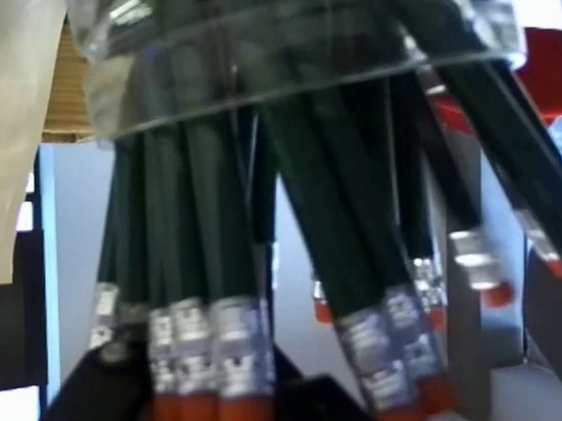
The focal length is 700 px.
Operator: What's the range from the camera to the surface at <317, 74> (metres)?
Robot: Maybe 0.100 metres.
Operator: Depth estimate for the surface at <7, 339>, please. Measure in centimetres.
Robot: I'd say 301.8 centimetres.
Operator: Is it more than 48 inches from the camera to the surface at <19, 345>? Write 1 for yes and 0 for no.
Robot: 1
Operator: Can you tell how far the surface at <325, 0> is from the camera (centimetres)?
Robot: 10.0 centimetres.
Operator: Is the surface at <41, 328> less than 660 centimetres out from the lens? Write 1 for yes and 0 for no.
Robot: 1
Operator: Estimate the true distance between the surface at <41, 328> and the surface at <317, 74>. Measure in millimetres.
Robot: Straight line: 3209 millimetres.
